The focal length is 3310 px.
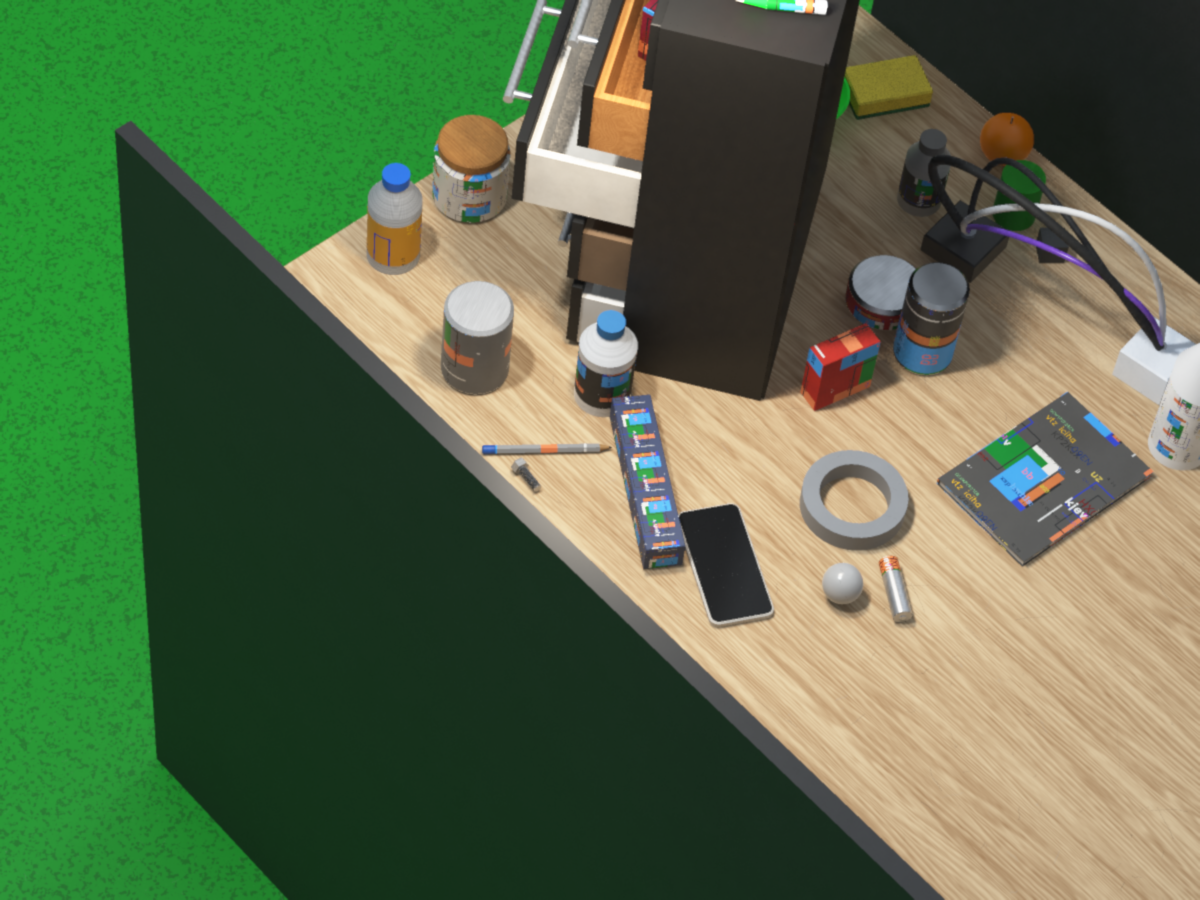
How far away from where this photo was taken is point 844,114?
3.828m

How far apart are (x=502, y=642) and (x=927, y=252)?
79.7 centimetres

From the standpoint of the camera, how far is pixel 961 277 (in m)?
3.541

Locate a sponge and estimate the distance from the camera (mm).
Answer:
(888, 87), 3820 mm

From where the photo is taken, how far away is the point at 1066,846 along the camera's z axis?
10.771 ft

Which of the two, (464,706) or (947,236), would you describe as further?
(947,236)

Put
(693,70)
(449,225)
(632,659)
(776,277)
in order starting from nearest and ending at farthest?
(632,659) < (693,70) < (776,277) < (449,225)

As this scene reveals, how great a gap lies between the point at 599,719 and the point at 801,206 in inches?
22.55

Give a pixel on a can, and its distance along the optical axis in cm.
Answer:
(878, 290), 363.4 cm

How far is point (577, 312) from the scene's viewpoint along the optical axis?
355.2cm

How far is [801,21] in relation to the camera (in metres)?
3.175

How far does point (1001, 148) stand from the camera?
3.761 metres

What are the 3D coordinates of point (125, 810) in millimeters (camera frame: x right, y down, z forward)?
(-602, 458, 4200)

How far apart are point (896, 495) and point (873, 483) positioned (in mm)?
42

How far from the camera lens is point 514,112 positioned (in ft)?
16.191

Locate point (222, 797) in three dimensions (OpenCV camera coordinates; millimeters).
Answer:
(-471, 433, 4125)

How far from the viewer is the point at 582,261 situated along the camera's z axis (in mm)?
3485

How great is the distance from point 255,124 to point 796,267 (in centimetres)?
150.6

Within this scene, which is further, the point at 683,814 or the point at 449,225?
the point at 449,225
